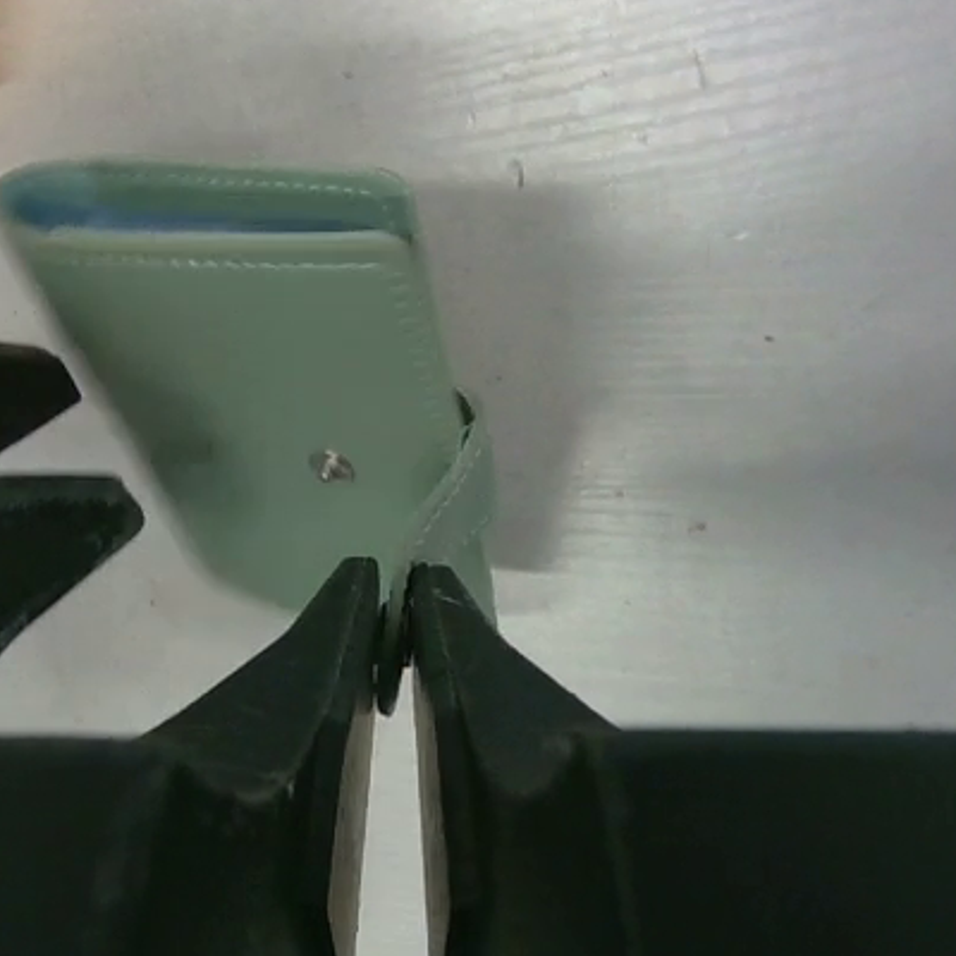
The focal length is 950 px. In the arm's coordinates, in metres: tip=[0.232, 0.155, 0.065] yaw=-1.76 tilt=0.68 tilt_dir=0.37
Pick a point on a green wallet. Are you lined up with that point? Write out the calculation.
Green wallet: at (252, 319)
Where the gripper would land if lowered straight down: (516, 464)
Gap right in the image ~ -0.023 m
Gap up in the image ~ 0.040 m
Image right, in the arm's axes = (cos(yaw), sin(yaw)) = (cos(-1.76), sin(-1.76)) = (-0.188, -0.982)
Image up, in the arm's axes = (-sin(yaw), cos(yaw)) = (0.982, -0.188)
Move = gap right * image right + gap up * image up = -0.023 * (-0.188, -0.982) + 0.040 * (0.982, -0.188) = (0.044, 0.015) m
New position = tip + move = (0.232, 0.155) + (0.044, 0.015) = (0.276, 0.170) m
Distance to move = sqrt(0.044**2 + 0.015**2) = 0.046 m
Lined up (within 0.02 m)? 0.046 >= 0.02, so no
